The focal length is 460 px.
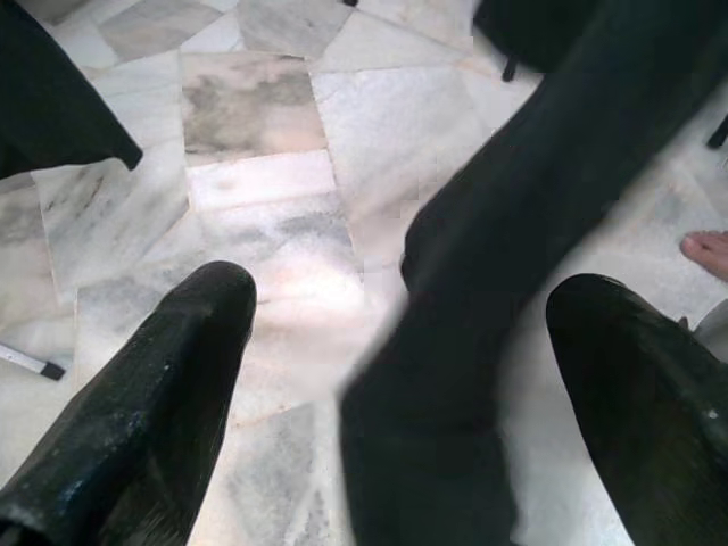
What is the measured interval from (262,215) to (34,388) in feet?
1.637

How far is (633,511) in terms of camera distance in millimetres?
72

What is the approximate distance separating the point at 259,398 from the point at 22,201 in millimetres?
719

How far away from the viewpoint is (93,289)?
85.7 centimetres

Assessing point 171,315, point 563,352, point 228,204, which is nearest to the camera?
point 171,315

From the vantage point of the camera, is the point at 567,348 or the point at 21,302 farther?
the point at 21,302

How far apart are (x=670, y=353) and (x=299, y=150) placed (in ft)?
3.016

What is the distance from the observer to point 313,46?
1.048 m

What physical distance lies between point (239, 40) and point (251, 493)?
0.999 meters

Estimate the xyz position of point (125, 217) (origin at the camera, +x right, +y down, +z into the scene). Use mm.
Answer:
(-482, -125, 917)

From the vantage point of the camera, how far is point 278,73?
102.6cm

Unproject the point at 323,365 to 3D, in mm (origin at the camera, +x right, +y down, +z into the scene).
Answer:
(-65, 140, 739)

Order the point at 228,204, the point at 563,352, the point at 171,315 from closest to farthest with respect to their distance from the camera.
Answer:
1. the point at 171,315
2. the point at 563,352
3. the point at 228,204

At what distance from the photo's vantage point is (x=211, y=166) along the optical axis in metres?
0.941

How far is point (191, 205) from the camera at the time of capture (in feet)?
2.974

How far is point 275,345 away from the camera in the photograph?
763 mm

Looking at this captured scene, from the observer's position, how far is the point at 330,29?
1.065 meters

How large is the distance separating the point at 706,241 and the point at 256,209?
797 millimetres

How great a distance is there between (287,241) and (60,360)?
454mm

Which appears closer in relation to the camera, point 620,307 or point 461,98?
point 620,307

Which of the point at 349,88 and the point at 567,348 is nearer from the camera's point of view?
the point at 567,348

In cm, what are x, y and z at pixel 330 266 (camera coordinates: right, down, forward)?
(-5.9, -2.2, 81.2)

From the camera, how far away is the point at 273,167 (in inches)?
36.11
